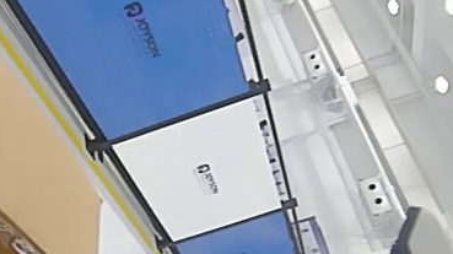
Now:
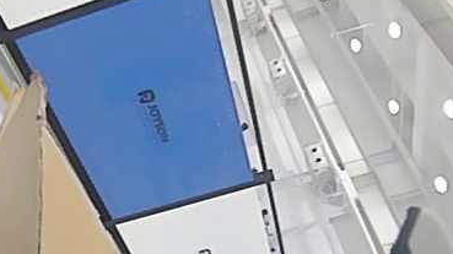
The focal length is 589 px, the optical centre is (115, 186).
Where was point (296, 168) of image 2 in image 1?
[294, 76]
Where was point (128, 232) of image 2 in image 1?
[124, 151]
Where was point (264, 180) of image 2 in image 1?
[261, 91]
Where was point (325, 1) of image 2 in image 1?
out of view
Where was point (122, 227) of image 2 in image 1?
[118, 147]
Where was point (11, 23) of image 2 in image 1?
out of view
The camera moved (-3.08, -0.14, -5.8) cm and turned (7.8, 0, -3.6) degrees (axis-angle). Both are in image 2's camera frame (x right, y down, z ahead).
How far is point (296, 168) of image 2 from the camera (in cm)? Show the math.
In image 1: (294, 76)
Lens distortion: small
Without the rotation = (294, 76) rotated by (-7.8, 0, 3.6) degrees = (295, 169)
Parallax in x = 295 - 296 = -1 px, too small to triangulate
Depth by eye ≈ 670.2 cm
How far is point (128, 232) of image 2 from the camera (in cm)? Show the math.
In image 1: (124, 151)
Lens distortion: small
Without the rotation = (124, 151) rotated by (-7.8, 0, 3.6) degrees = (124, 232)
Parallax in x = 124 - 128 = -4 px, too small to triangulate
Depth by eye ≈ 367.9 cm
